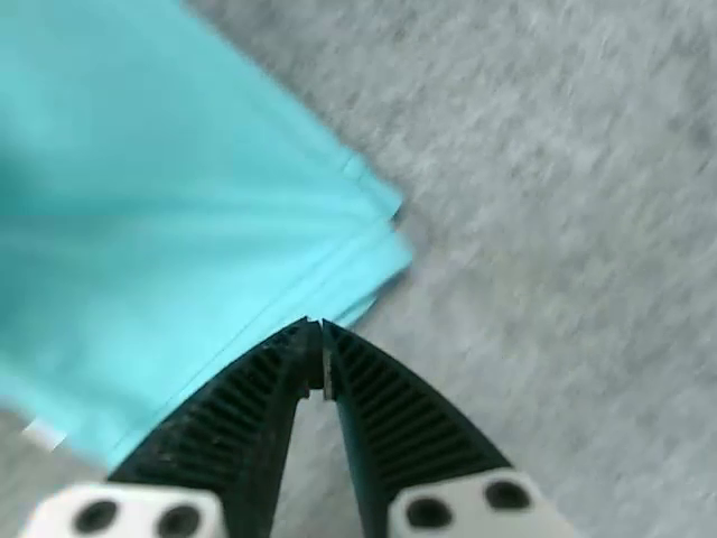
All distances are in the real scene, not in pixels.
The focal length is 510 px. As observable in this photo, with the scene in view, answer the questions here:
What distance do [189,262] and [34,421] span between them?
103 mm

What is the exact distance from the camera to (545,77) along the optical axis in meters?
0.179

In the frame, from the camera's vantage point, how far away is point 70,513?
0.071m

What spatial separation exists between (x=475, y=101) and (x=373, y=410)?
0.124 m

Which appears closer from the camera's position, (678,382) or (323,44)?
(323,44)

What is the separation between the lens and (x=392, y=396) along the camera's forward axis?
0.103 meters

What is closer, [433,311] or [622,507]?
[433,311]

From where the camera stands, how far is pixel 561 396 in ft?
0.744

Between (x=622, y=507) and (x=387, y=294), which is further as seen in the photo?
(x=622, y=507)

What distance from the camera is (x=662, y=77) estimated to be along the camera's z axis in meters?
0.180

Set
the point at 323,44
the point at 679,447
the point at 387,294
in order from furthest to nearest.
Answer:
the point at 679,447, the point at 387,294, the point at 323,44

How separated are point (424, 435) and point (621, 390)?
174 mm

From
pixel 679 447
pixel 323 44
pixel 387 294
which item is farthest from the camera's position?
pixel 679 447

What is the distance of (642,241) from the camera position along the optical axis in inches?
7.96

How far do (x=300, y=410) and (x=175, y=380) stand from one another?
5.5 centimetres

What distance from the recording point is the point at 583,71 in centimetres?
17.8

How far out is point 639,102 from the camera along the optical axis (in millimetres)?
183

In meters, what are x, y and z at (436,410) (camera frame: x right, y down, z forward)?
(0.016, 0.028, 0.098)

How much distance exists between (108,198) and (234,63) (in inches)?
2.70

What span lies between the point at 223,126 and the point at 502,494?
14.7cm

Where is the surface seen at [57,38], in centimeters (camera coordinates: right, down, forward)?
(-9.6, -7.3, 16.6)

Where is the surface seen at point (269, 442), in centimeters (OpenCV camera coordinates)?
(-1.5, 3.3, 9.4)

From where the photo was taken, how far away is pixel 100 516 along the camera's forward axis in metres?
0.072
